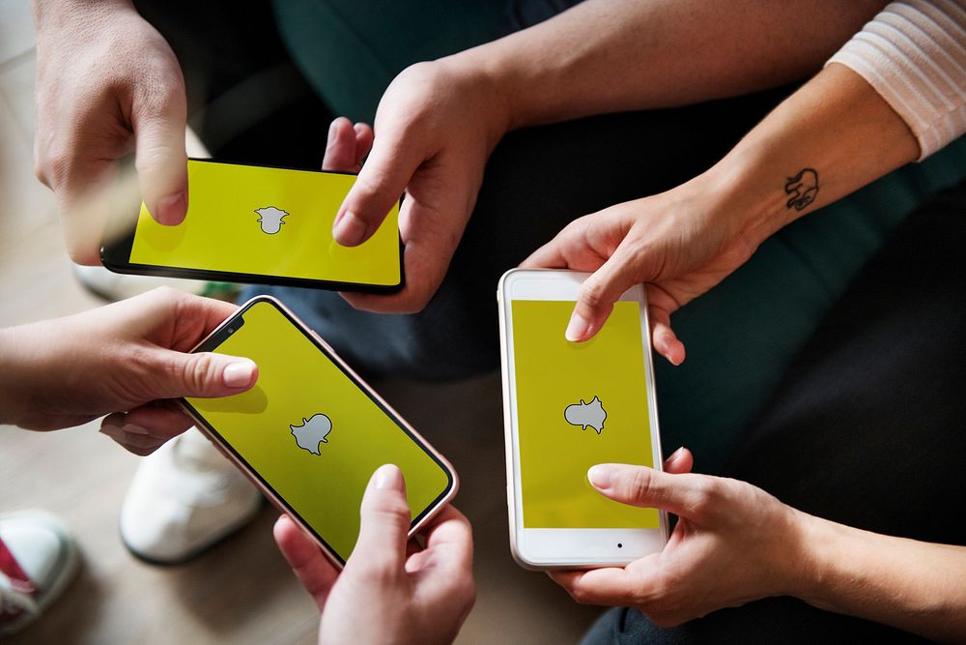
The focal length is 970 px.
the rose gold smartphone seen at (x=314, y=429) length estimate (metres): 0.155
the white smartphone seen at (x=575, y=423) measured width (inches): 3.2
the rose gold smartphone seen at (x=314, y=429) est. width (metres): 0.081
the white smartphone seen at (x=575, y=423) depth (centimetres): 52.5
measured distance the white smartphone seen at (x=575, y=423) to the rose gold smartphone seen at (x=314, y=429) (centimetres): 14.3
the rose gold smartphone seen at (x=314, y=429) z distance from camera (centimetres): 53.7
